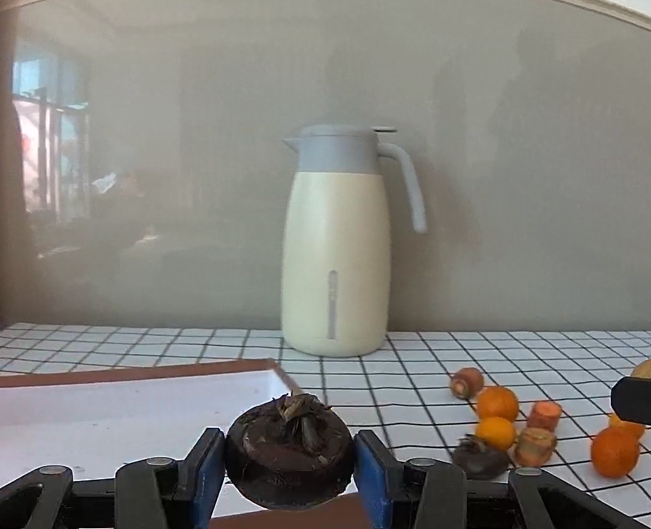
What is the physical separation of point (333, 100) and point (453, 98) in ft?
0.58

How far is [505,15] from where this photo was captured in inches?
25.91

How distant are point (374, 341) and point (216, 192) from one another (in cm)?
30.6

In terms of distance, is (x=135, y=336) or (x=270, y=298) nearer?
(x=135, y=336)

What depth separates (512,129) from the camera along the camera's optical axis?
2.239 feet

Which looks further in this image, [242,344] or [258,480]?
[242,344]

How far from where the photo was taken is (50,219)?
0.67 meters

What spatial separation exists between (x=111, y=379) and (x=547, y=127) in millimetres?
688

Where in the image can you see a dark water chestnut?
(289,455)

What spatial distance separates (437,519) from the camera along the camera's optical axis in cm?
7.5

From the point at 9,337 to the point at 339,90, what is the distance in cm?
59.0

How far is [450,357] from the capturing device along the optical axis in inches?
22.77

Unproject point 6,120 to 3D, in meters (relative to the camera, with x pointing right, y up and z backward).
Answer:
(-0.508, 0.253, -0.642)

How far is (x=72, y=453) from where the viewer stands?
31.3cm

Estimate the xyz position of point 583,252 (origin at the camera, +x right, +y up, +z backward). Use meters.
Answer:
(0.420, 0.031, -0.712)

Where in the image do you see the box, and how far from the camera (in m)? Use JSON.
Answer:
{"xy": [32, 434], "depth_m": 0.328}

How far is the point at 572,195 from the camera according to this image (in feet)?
2.29

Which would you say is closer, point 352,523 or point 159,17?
point 352,523

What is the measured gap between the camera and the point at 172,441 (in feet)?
1.14
